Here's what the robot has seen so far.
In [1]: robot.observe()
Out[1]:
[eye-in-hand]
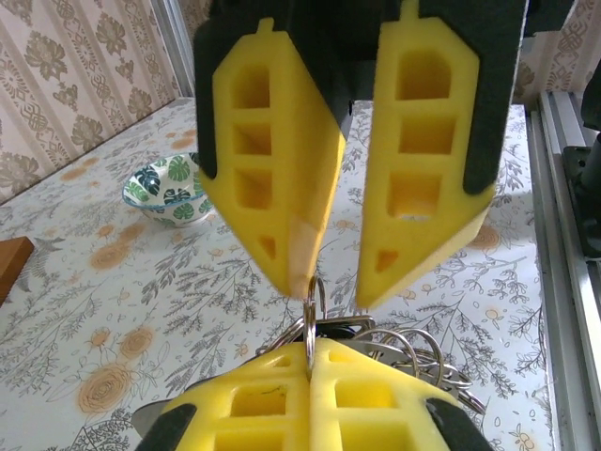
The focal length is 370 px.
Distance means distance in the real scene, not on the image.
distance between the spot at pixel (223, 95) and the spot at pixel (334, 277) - 27.5 cm
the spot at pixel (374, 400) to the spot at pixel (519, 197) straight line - 40.6 cm
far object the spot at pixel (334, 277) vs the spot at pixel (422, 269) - The spot at pixel (334, 277)
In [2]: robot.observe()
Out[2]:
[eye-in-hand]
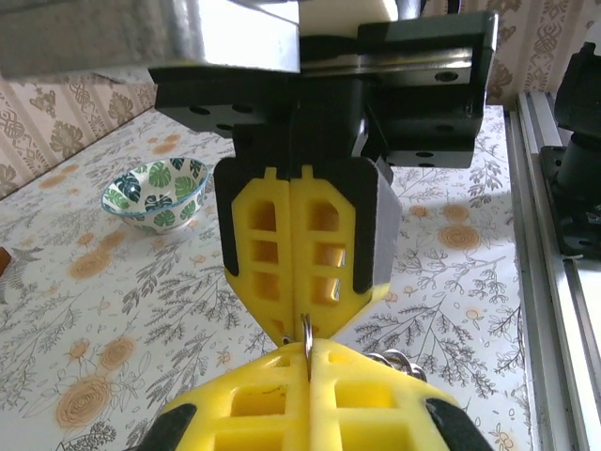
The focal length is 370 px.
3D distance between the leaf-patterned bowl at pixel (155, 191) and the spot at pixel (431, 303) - 35.7 cm
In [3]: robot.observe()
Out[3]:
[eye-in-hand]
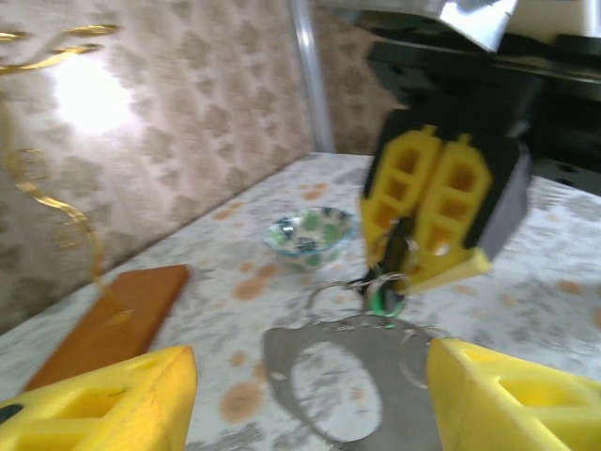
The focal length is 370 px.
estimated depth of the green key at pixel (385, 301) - 14.8 cm
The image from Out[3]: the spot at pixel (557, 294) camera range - 37.8 cm
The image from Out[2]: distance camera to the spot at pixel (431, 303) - 31.0 cm
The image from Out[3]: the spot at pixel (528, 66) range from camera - 12.3 cm
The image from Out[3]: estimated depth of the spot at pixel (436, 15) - 9.1 cm
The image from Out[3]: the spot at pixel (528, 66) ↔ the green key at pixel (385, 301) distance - 9.8 cm
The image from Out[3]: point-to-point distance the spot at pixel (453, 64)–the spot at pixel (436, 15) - 4.8 cm
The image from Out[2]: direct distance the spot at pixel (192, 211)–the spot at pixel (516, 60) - 56.7 cm
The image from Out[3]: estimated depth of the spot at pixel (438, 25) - 11.2 cm
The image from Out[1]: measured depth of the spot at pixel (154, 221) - 45.9 cm
